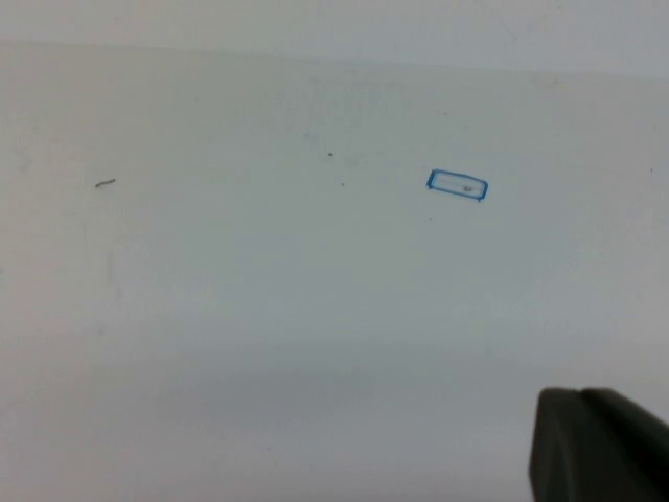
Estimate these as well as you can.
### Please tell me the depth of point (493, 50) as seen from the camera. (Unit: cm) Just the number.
54.0

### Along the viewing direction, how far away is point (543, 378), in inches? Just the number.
12.0

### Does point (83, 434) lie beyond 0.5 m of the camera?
No

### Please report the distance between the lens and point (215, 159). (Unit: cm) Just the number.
40.9

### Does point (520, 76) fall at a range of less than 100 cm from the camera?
Yes

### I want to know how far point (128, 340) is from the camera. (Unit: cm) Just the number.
29.8

